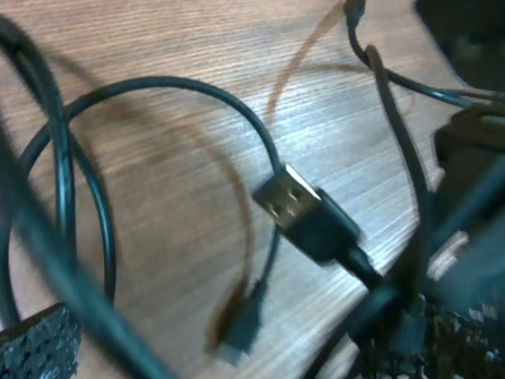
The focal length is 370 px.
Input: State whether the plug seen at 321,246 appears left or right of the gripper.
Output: right
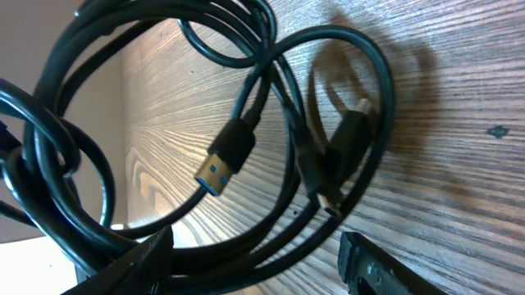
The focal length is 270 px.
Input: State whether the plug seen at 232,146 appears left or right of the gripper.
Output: left
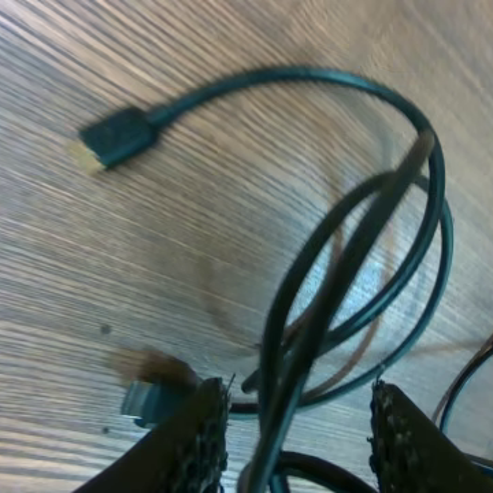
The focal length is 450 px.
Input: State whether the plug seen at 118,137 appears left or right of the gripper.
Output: left
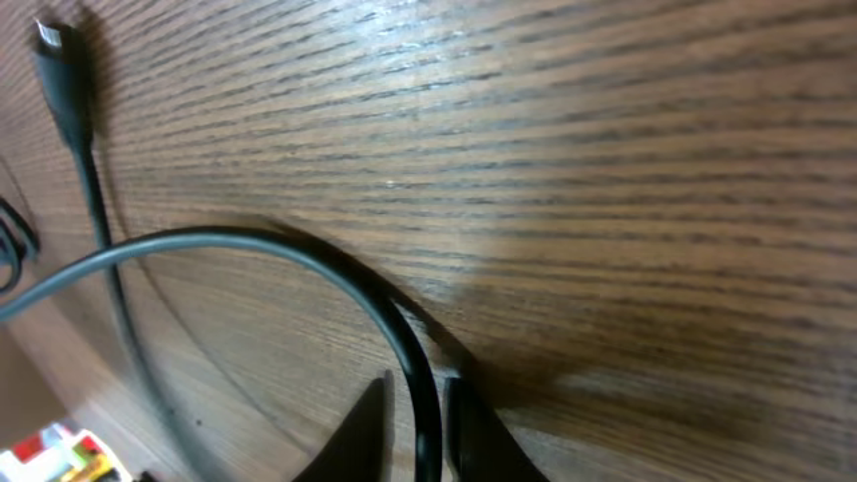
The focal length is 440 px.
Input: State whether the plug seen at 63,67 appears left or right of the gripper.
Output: left
